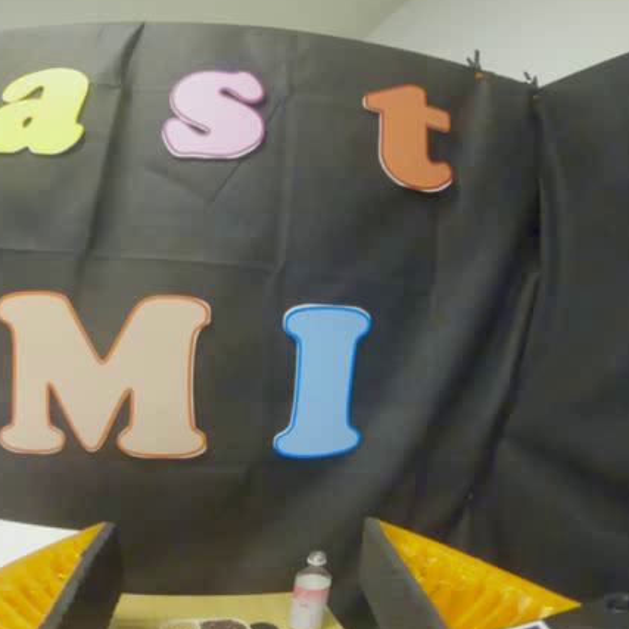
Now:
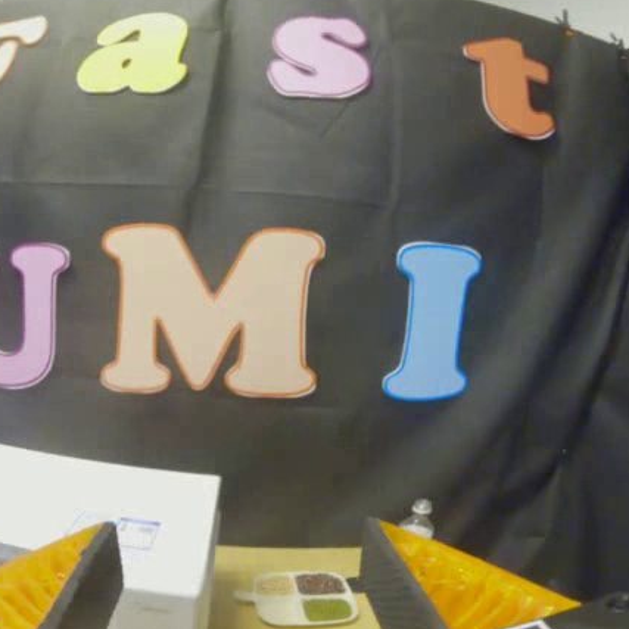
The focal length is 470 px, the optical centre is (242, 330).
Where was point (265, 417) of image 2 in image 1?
[158, 477]
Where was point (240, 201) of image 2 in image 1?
[129, 267]
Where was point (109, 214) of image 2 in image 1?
[4, 279]
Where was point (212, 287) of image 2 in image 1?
[101, 354]
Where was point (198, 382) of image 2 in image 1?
[91, 444]
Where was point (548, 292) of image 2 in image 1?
[443, 345]
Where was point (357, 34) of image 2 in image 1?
[254, 89]
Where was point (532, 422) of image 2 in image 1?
[432, 471]
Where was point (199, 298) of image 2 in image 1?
[89, 364]
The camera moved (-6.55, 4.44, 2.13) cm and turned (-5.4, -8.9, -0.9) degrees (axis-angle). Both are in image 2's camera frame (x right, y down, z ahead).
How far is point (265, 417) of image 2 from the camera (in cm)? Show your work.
In image 1: (158, 477)
Lens distortion: too large to triangulate
Estimated depth ~ 77.5 cm
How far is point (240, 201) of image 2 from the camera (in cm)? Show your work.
In image 1: (129, 267)
Lens distortion: too large to triangulate
Estimated depth ~ 74.4 cm
